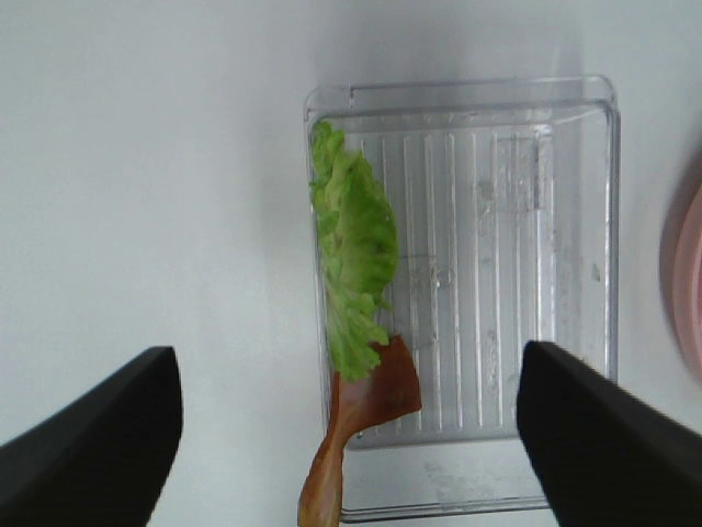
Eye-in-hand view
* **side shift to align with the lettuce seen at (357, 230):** right by 0.6 cm
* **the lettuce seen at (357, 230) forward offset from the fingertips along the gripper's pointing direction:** 15.2 cm
